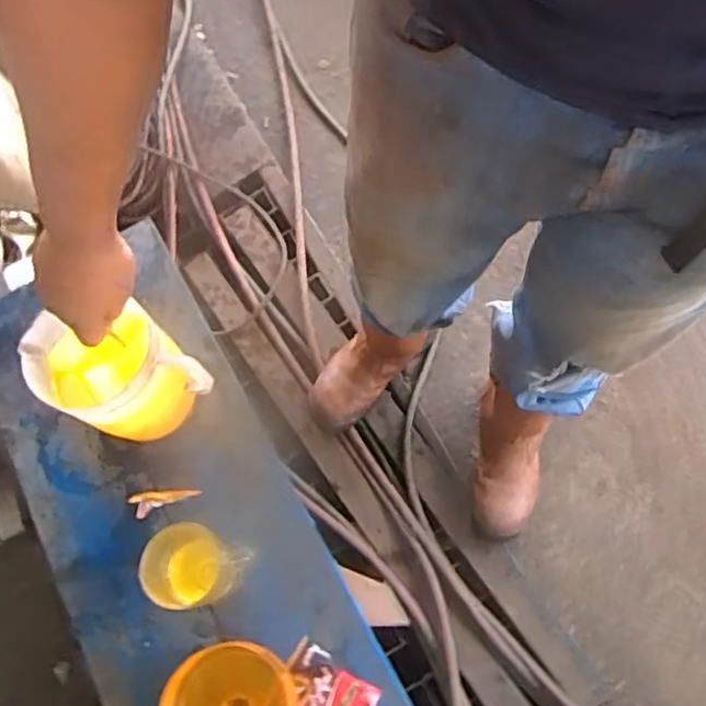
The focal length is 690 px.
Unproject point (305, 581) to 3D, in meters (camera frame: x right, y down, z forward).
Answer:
(-0.050, 0.243, 0.734)

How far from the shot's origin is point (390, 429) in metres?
1.277

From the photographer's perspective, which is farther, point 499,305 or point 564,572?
point 564,572

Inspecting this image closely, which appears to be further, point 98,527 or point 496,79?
point 98,527

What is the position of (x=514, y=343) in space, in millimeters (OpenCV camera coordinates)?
(200, -11, 842)

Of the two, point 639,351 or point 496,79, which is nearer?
point 496,79

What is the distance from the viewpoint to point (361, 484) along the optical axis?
4.157 feet

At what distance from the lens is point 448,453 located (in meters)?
1.250

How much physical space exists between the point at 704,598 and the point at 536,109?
3.237 feet

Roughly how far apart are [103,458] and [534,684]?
77.1 cm

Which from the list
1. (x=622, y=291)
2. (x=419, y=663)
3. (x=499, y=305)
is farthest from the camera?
(x=419, y=663)

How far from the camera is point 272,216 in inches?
58.84

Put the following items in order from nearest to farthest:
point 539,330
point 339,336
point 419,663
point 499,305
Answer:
1. point 539,330
2. point 499,305
3. point 419,663
4. point 339,336

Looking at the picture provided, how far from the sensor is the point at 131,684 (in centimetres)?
71.4

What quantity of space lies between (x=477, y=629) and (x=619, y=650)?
234mm

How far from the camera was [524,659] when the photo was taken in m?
1.110

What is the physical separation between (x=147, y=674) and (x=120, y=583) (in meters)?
0.099

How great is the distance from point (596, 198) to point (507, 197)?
74 mm

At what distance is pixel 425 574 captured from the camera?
118.2cm

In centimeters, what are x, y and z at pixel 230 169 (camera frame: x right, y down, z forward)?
(-26.7, -40.4, 156.0)

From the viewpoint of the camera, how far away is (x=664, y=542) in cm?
116.6

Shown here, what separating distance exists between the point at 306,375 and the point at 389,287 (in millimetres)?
576

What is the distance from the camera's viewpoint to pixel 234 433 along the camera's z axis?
2.609 ft
